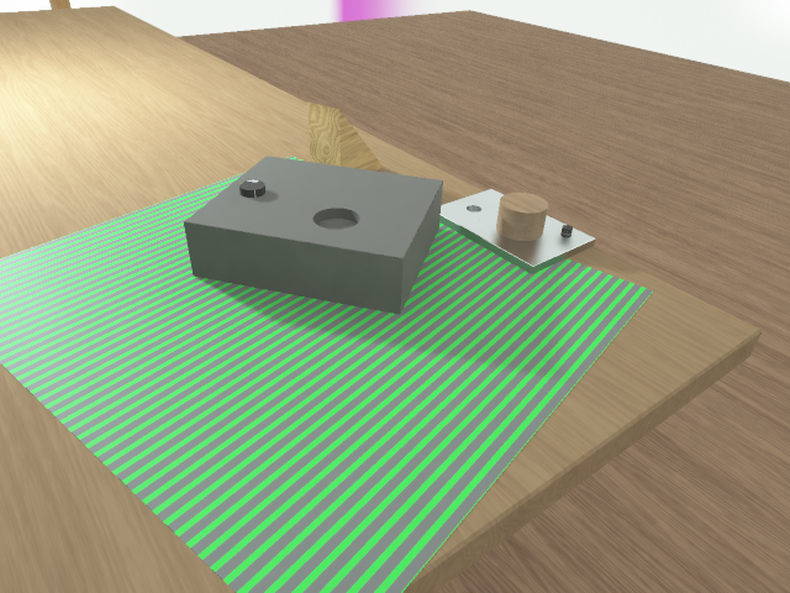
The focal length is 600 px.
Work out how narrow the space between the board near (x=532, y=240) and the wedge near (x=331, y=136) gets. 0.113 m
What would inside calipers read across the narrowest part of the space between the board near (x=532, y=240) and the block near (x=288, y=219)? 0.010 m
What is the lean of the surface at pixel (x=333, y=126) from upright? 0 deg
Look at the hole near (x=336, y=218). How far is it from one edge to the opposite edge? 0.039 m
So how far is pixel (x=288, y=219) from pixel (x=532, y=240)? 0.233 m
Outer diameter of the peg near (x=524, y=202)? 0.046 m
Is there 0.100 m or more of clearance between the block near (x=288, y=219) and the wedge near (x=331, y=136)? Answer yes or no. no
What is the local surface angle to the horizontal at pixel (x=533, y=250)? 0 deg
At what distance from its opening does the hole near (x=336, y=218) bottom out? 0.010 m
